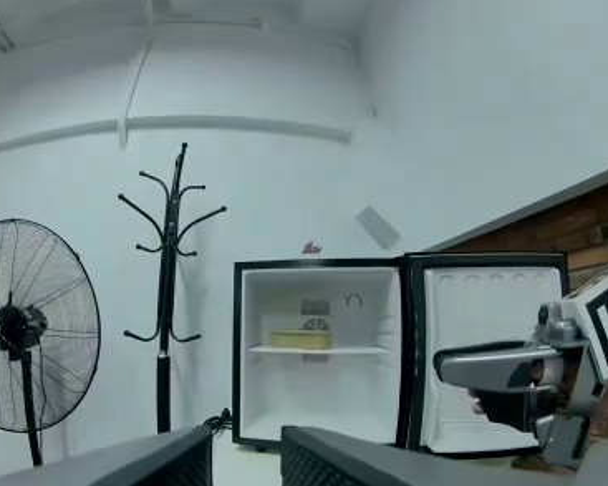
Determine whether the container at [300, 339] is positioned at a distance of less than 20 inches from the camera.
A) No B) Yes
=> A
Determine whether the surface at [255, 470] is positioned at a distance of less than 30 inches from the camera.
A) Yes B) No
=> A
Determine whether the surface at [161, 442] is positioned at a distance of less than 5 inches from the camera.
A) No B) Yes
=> B
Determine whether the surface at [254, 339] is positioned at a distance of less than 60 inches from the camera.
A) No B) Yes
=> B
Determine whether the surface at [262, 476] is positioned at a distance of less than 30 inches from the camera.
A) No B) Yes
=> B
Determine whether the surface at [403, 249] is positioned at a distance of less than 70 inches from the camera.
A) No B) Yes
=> B
